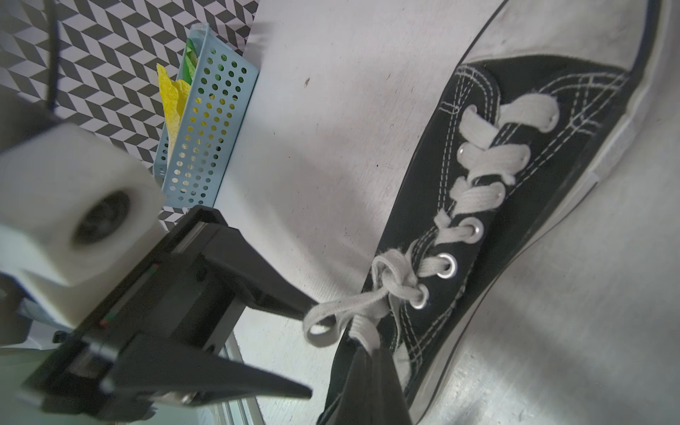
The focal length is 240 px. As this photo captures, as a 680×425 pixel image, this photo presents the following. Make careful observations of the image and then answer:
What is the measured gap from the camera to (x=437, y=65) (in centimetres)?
17.1

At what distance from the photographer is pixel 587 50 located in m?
0.09

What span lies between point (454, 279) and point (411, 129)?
116 millimetres

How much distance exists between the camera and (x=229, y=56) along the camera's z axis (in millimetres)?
364

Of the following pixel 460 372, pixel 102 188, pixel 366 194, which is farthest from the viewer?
pixel 366 194

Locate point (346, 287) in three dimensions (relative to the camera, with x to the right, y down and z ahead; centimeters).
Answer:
(-0.2, 5.2, 19.3)

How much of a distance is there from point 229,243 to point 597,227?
17.8cm

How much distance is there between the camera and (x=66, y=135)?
2.83 inches

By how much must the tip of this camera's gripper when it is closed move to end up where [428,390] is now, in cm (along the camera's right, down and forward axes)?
(3.7, 3.4, 3.2)

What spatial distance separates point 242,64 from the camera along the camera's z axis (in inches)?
14.86

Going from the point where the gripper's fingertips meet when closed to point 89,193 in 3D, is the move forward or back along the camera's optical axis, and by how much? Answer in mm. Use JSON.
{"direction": "back", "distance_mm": 19}

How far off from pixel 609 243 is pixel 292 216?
0.24 m

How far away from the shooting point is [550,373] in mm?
105

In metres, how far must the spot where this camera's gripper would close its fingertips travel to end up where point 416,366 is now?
0.03

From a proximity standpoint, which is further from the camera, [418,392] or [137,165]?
[418,392]

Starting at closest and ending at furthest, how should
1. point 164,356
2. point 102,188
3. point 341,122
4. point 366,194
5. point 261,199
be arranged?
point 102,188 → point 164,356 → point 366,194 → point 341,122 → point 261,199

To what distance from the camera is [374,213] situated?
0.19 m

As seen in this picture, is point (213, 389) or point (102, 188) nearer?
point (102, 188)

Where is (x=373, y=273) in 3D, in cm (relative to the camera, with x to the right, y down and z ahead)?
(1.2, 2.5, 11.7)

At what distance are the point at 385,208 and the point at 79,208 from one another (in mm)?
155

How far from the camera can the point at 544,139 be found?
94 mm

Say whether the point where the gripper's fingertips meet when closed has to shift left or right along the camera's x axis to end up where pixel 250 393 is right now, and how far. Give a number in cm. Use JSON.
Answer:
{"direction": "left", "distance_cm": 5.2}

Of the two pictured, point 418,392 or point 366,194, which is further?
point 366,194

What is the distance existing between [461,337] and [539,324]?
37 mm

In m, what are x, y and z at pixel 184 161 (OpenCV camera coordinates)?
(-0.271, -0.088, 0.390)

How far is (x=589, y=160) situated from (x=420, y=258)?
0.07 m

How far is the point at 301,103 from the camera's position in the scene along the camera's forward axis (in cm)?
28.9
